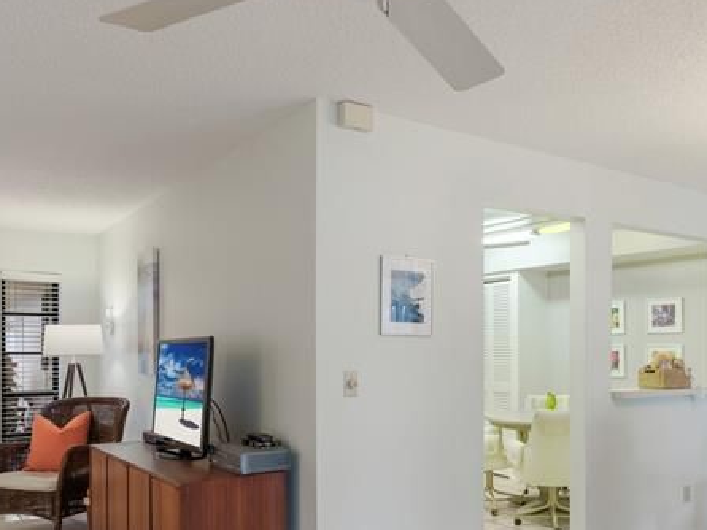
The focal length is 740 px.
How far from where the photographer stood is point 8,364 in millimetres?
7026

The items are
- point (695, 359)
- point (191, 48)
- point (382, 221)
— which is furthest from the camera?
point (695, 359)

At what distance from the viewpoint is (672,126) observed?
3414mm

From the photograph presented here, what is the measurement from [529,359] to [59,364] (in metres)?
4.43

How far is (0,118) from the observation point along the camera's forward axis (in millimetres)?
3807

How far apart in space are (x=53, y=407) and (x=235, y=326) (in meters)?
2.45

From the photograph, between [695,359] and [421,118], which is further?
[695,359]

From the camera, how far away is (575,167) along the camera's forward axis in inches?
163

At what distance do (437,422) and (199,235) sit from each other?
2004mm

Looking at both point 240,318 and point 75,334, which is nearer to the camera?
point 240,318

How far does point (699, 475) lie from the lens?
15.0 feet

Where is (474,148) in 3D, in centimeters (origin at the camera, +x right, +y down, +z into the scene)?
(62, -58, 377)

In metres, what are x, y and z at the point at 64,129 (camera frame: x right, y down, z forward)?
(-1.37, -0.64, 3.97)

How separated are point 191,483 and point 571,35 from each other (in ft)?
7.37

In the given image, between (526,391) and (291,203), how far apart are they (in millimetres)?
4504

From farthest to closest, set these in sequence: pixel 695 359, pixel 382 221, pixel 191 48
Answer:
pixel 695 359, pixel 382 221, pixel 191 48

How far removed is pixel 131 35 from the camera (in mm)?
2780

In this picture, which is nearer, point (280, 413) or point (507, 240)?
point (280, 413)

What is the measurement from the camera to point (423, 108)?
3401 millimetres

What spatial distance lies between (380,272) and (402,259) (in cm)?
14

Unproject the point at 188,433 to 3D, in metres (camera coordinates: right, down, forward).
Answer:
(-0.80, 0.85, 3.80)

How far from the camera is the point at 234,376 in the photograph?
4.07 m

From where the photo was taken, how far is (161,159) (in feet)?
14.8
